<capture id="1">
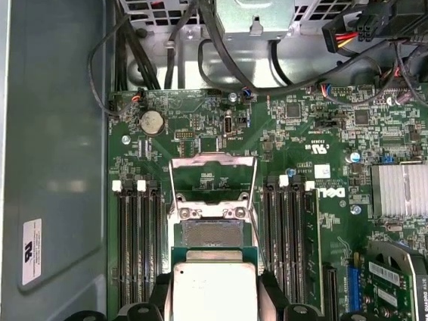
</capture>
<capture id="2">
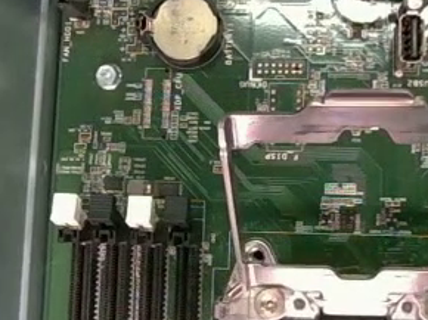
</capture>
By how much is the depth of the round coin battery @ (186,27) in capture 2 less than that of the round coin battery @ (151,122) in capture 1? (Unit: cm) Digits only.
8.8

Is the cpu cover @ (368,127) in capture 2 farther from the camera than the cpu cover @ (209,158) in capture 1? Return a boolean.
false

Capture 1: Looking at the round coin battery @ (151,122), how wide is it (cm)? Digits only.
2.2

